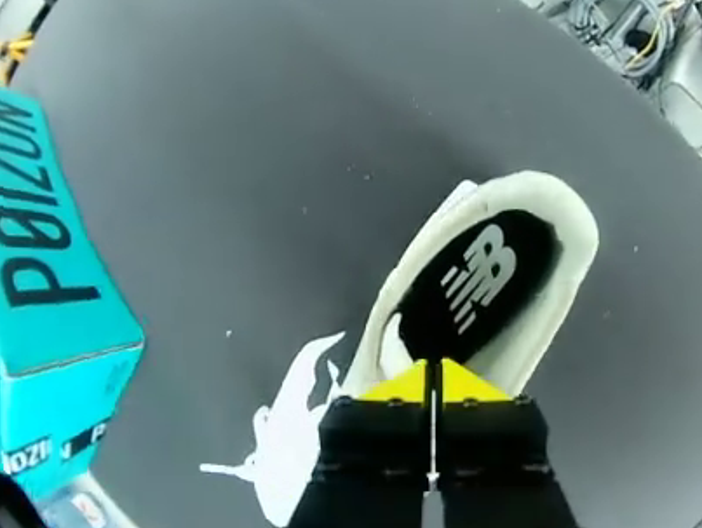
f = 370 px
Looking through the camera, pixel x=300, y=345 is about 259 millimeters away.
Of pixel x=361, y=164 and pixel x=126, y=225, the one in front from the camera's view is pixel x=361, y=164.
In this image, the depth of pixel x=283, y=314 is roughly 261 millimeters.
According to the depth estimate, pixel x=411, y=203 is 240 millimeters from the camera.
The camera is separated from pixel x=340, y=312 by 252 millimeters.
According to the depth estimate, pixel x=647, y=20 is 565 millimeters from the camera.
